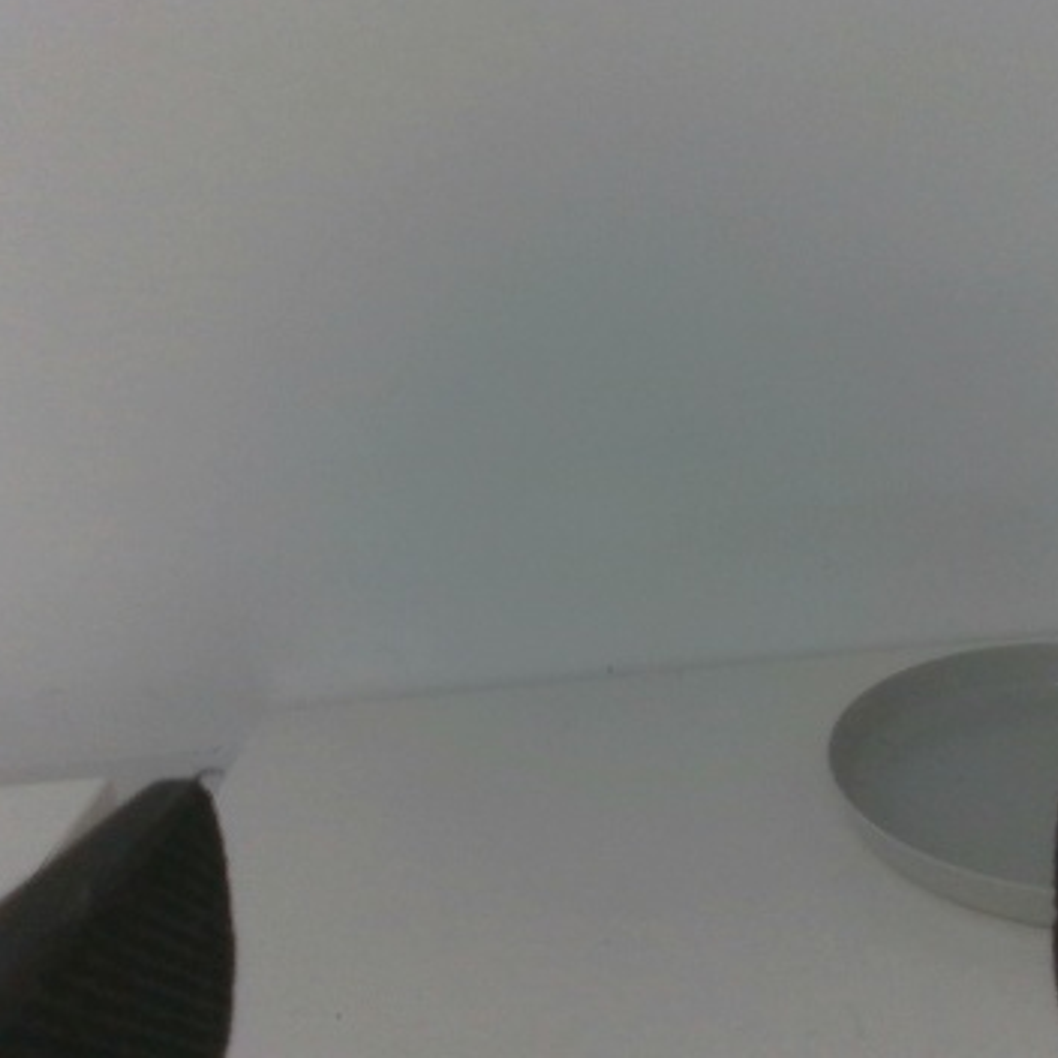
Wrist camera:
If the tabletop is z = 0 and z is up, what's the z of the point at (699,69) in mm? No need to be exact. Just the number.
273
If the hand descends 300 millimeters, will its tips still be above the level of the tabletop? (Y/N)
N.
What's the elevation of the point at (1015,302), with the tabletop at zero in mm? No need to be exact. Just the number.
158
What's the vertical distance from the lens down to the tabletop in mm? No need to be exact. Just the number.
279
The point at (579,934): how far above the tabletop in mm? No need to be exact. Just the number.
0
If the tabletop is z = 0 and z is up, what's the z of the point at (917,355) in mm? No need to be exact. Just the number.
140
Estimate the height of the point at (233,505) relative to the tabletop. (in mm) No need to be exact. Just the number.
107
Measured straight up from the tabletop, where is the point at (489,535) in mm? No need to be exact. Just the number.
78
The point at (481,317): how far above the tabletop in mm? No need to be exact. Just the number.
181
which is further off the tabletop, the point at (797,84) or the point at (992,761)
point at (797,84)
